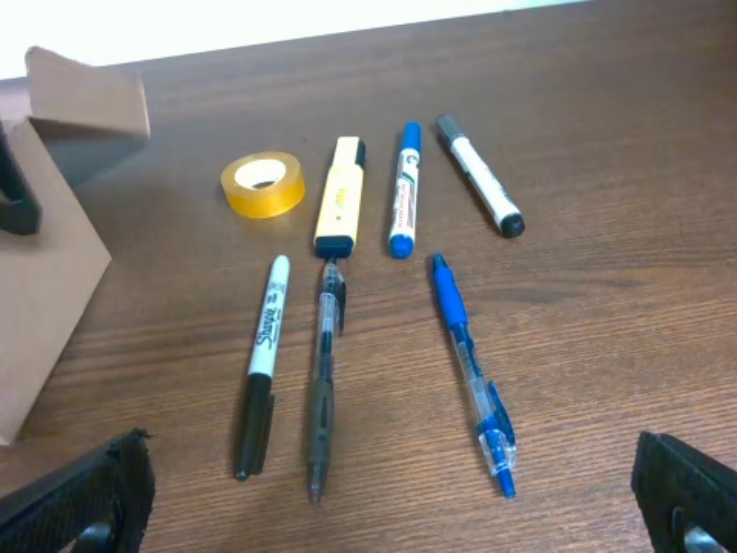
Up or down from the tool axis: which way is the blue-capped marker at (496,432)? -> down
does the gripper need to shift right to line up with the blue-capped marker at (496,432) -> yes
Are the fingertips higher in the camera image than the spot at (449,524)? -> yes
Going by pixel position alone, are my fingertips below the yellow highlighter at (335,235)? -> yes
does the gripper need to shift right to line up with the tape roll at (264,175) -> no
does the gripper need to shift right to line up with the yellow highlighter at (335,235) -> no
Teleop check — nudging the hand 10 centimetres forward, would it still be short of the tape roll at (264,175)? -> yes
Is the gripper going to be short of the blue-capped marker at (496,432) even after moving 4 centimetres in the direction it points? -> yes
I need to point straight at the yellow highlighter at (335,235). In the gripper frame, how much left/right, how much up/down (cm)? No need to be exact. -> left 4 centimetres, then down 4 centimetres
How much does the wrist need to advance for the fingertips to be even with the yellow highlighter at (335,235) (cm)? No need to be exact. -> 22 centimetres
